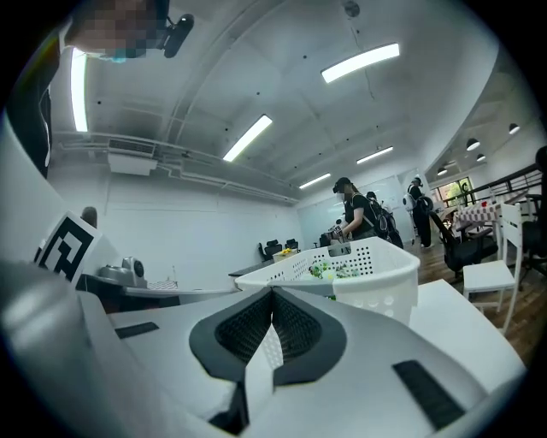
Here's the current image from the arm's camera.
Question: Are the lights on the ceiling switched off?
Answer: No, the ceiling lights are on.

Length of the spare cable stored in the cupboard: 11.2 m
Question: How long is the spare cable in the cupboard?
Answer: 11.2 m

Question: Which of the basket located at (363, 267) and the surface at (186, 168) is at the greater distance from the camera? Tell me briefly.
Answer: My answer is the surface at (186, 168).

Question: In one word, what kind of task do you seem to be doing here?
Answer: Picking

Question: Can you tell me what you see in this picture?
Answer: A fisheye view past dark gripper fingers shows a white basket with some green items in it, in a bright room with people standing in the background and chairs to the right.

